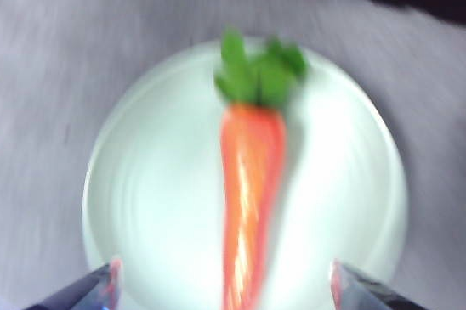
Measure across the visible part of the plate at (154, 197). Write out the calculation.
Actual span ≈ 22.1 cm
Opposite edges: (83, 196), (406, 222)
Span in the image = √((406 - 83)² + (222 - 196)²) = 324 px
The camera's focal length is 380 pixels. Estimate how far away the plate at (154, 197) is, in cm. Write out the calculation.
Depth = focal length · actual span / span in the image = 380 · 22.1 / 324 = 25.9 cm
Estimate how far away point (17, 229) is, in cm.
31.1
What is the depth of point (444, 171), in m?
0.228
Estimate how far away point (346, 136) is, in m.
0.239
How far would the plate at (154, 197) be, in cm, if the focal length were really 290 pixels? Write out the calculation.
Depth = focal length · actual span / span in the image = 290 · 22.1 / 324 = 19.8 cm
